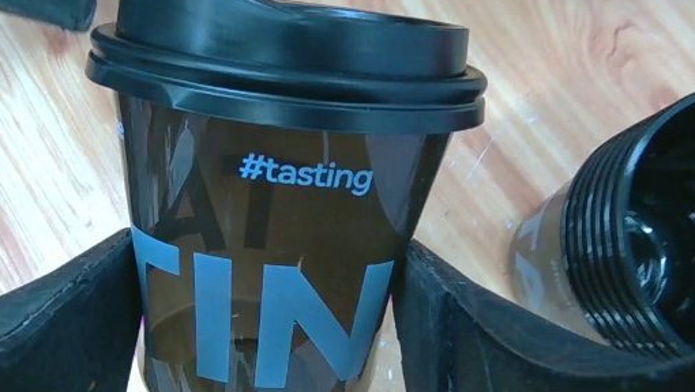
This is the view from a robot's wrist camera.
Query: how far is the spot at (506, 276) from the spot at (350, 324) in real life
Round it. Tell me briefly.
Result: Straight line: 19 centimeters.
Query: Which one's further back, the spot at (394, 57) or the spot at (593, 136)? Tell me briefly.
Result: The spot at (593, 136) is farther.
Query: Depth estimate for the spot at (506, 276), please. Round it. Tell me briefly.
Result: Estimated at 29 centimeters.
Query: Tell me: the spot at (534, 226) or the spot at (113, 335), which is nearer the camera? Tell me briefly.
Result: The nearer one is the spot at (113, 335).
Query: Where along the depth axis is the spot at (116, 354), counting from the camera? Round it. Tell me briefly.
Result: Maybe 12 centimeters.
